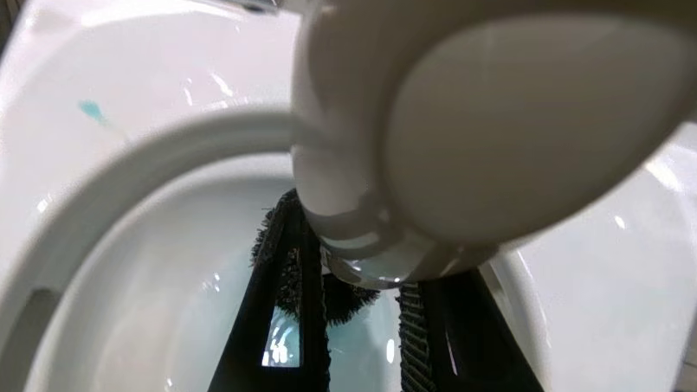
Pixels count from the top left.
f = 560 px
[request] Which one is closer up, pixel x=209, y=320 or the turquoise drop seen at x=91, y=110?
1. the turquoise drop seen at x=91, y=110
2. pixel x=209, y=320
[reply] 1. the turquoise drop seen at x=91, y=110
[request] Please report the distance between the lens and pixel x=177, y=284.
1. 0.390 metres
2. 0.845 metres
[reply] 1. 0.390 metres
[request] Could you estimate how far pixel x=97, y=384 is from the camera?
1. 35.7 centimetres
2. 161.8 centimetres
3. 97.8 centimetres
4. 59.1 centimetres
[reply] 1. 35.7 centimetres
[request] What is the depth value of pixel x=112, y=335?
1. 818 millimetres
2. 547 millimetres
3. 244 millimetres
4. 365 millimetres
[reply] 4. 365 millimetres
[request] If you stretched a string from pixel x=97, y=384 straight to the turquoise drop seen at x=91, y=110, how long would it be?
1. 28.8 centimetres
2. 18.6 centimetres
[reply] 2. 18.6 centimetres
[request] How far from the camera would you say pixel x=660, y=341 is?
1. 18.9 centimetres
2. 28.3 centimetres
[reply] 2. 28.3 centimetres
